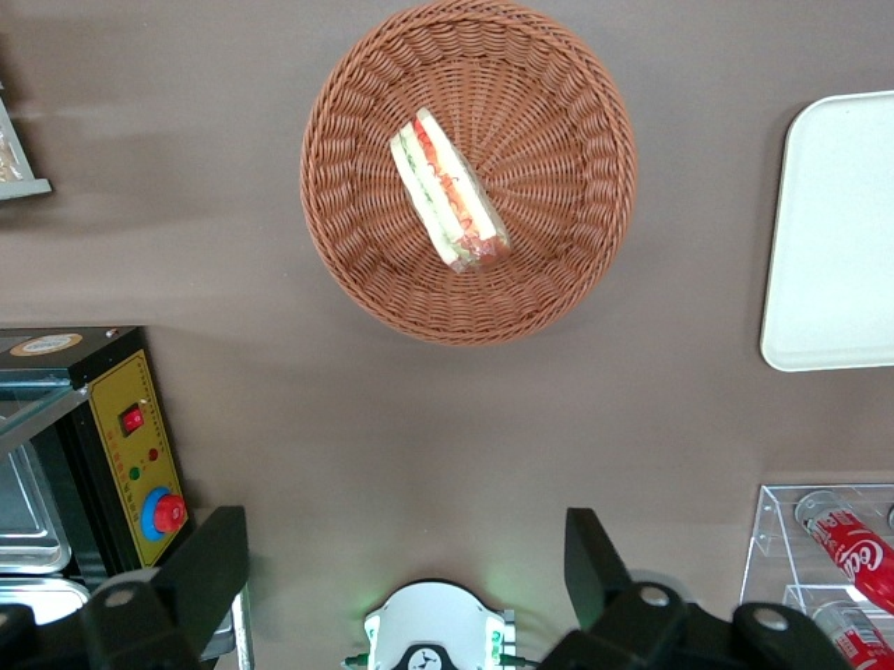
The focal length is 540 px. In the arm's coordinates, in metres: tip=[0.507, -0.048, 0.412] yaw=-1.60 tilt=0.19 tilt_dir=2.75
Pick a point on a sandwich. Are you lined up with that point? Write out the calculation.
Sandwich: pixel (447, 190)
Where the gripper would land: (463, 258)
Offset right in the picture ≈ -0.008 m
Offset up in the picture ≈ 0.073 m
Picture right, in the arm's axes = (cos(yaw), sin(yaw)) = (cos(-1.60), sin(-1.60)) = (-0.029, -1.000)
Picture up, in the arm's axes = (-sin(yaw), cos(yaw)) = (1.000, -0.029)
Move = offset right × picture right + offset up × picture up = -0.008 × (-0.029, -1.000) + 0.073 × (1.000, -0.029) = (0.073, 0.006) m
New position = tip + move = (0.507, -0.048) + (0.073, 0.006) = (0.580, -0.042) m
Distance to move = √(0.073² + 0.006²) = 0.073 m
Lined up (within 0.02 m)? 0.073 ≥ 0.02, so no
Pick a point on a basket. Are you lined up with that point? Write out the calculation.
Basket: pixel (365, 237)
Where the gripper would land: (463, 258)
Offset right in the picture ≈ -0.096 m
Offset up in the picture ≈ 0.023 m
Picture right, in the arm's axes = (cos(yaw), sin(yaw)) = (cos(-1.60), sin(-1.60)) = (-0.029, -1.000)
Picture up, in the arm's axes = (-sin(yaw), cos(yaw)) = (1.000, -0.029)
Move = offset right × picture right + offset up × picture up = -0.096 × (-0.029, -1.000) + 0.023 × (1.000, -0.029) = (0.026, 0.095) m
New position = tip + move = (0.507, -0.048) + (0.026, 0.095) = (0.533, 0.047) m
Distance to move = √(0.026² + 0.095²) = 0.098 m
Lined up (within 0.02 m)? 0.098 ≥ 0.02, so no
